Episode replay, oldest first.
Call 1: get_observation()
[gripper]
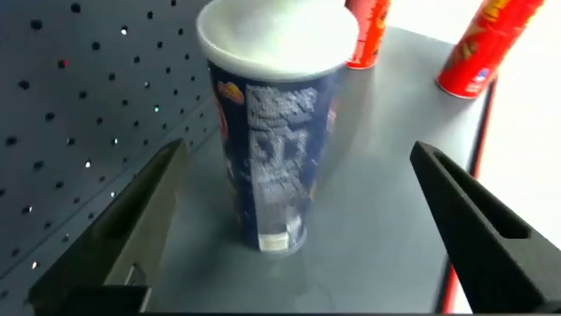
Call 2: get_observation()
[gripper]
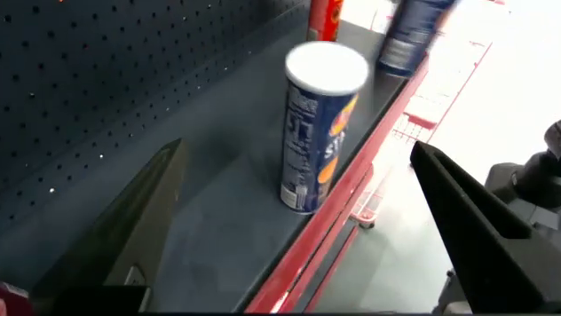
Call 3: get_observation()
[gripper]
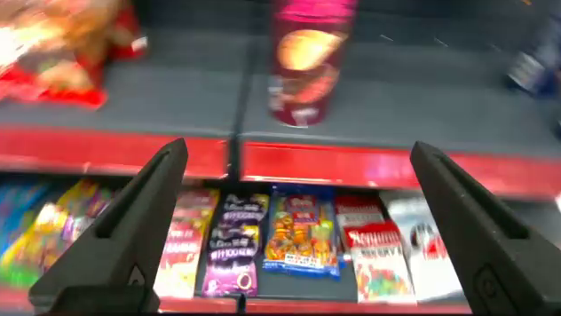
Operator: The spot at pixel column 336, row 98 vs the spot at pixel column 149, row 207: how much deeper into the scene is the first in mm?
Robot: 279mm.
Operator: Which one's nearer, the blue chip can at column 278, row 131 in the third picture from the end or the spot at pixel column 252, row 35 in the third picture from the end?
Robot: The spot at pixel column 252, row 35 in the third picture from the end.
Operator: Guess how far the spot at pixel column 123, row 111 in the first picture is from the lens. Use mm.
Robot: 246mm.
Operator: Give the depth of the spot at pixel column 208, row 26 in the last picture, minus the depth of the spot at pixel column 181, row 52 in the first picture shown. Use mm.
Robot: 238mm.
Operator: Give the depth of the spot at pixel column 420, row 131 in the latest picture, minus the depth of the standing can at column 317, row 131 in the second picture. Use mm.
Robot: 44mm.
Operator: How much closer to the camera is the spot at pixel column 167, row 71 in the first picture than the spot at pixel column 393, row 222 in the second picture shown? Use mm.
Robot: 1210mm.
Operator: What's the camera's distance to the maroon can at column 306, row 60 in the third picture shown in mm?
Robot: 267mm.
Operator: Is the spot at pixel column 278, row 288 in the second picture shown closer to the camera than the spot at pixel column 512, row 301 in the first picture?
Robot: No.
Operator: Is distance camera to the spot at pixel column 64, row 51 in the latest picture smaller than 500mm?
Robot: Yes.
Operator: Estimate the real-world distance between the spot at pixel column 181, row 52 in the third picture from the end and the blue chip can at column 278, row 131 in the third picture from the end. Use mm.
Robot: 178mm.
